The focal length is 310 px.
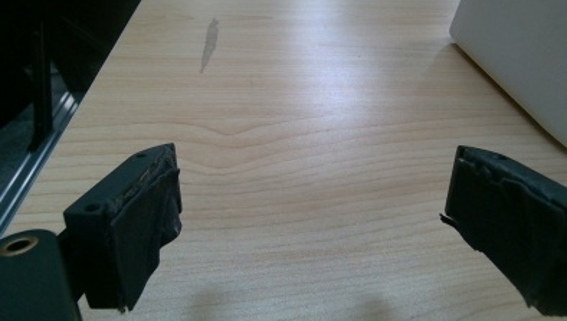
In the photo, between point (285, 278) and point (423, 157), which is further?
point (423, 157)

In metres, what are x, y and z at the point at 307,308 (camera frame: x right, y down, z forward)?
(0.009, 0.054, 0.113)

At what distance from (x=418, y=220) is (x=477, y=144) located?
7.4cm

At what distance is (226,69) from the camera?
8.73 inches

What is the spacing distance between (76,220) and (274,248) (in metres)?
0.081

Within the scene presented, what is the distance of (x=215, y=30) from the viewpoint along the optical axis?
0.264 meters

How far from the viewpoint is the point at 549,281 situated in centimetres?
6.7

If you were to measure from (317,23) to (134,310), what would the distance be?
26.2cm

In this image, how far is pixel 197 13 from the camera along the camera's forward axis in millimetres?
286

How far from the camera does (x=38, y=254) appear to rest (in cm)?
5.7

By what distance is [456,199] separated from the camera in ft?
0.308

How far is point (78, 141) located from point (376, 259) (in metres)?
0.160

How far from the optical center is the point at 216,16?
28.3 centimetres

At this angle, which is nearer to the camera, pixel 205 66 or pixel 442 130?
pixel 442 130

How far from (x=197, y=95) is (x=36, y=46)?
1099 millimetres

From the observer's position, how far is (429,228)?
0.139 meters

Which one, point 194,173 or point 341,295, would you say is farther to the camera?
point 194,173

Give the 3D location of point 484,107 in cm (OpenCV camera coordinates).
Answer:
(13.3, -3.5, 20.6)

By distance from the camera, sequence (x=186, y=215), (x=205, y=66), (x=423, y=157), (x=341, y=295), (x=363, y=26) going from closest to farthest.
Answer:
(x=341, y=295), (x=186, y=215), (x=423, y=157), (x=205, y=66), (x=363, y=26)

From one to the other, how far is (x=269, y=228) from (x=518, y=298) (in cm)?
10.0

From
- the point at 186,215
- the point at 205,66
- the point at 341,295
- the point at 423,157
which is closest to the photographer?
the point at 341,295

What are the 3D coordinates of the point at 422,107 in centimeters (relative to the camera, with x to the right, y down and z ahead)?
(9.0, -3.5, 20.3)

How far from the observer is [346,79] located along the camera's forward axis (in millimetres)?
221
